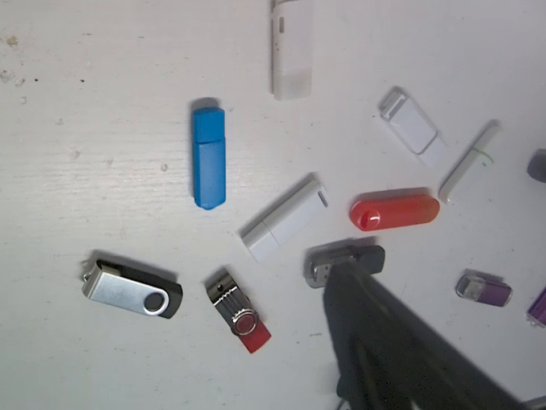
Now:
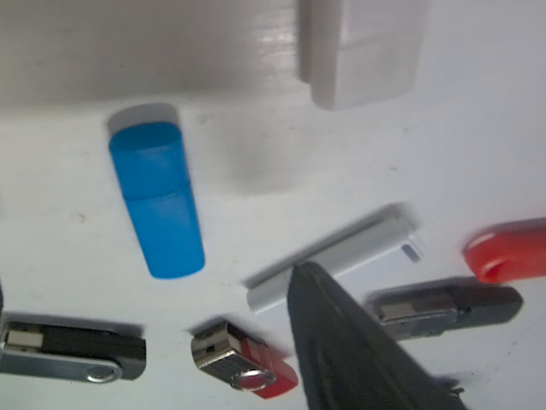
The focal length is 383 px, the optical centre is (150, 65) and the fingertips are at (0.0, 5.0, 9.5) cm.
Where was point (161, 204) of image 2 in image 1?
[212, 148]
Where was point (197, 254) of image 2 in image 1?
[222, 190]
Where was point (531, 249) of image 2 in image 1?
[380, 210]
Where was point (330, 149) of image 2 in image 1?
[281, 132]
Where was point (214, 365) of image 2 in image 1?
[223, 302]
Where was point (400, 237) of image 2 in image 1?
[316, 188]
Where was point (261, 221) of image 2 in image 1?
[250, 182]
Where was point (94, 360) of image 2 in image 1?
[153, 287]
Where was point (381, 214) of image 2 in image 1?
[307, 179]
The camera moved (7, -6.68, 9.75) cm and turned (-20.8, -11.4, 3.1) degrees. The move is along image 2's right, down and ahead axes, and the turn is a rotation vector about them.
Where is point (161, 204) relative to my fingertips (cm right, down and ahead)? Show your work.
Match in image 1: (212, 148)
Lens distortion: small
With the camera's turn undone = (212, 148) rotated by (20.8, 11.4, -3.1) degrees = (294, 2)
Disparity in y = 2 - 204 = -202 px
Pixels from centre = 2 - 65 = -63 px
Depth = (focal length * move down - pixels from centre * move ahead) / disparity = (383 * (-6.68) - (-63) * 9.75) / (-202) = (-2558.44 - (-614.25)) / (-202) = -1944.19 / (-202) = 9.6 cm
Right of the camera ~ 0.3 cm
Down from the camera ~ 3.3 cm
Offset = (right, down, depth) - fingertips = (0.3, 3.3, 9.6) - (0.0, 5.0, 9.5) = (0.3, -1.7, 0.1) cm
Between the fingers? maybe
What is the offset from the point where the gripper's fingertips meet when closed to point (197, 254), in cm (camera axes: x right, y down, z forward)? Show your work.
Match in image 1: (222, 190)
Lens distortion: small
With the camera's turn undone = (222, 190) rotated by (20.8, 11.4, -3.1) degrees = (303, 43)
Disparity in y = 43 - 254 = -211 px
Pixels from centre = 43 - 65 = -22 px
Depth = (focal length * move down - pixels from centre * move ahead) / disparity = (383 * (-6.68) - (-22) * 9.75) / (-211) = (-2558.44 - (-214.5)) / (-211) = -2343.94 / (-211) = 11.1 cm
Right of the camera ~ 1.4 cm
Down from the camera ~ 5.1 cm
Offset = (right, down, depth) - fingertips = (1.4, 5.1, 11.1) - (0.0, 5.0, 9.5) = (1.4, 0.1, 1.6) cm
Between the fingers? maybe
